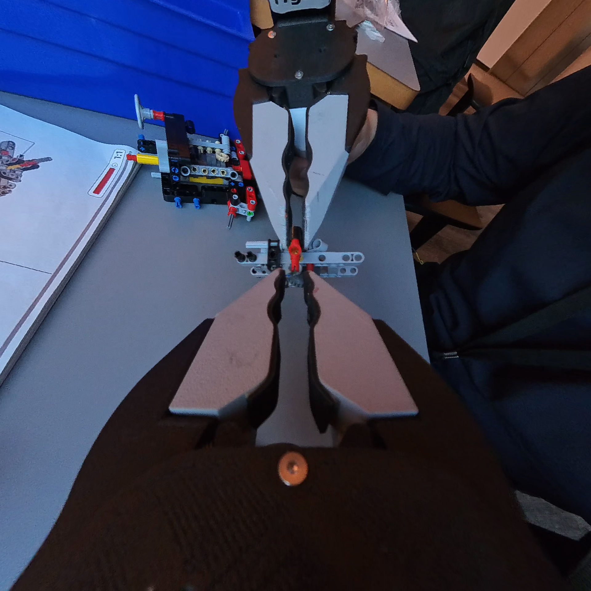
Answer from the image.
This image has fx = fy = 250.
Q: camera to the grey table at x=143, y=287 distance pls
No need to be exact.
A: Around 0.19 m.
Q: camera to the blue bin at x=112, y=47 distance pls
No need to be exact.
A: Around 0.20 m.
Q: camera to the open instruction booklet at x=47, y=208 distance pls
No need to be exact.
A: Around 0.18 m.
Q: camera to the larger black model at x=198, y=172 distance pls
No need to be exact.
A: Around 0.22 m.
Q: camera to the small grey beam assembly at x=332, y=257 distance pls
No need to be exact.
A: Around 0.17 m.
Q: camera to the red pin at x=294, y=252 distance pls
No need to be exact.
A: Around 0.15 m.
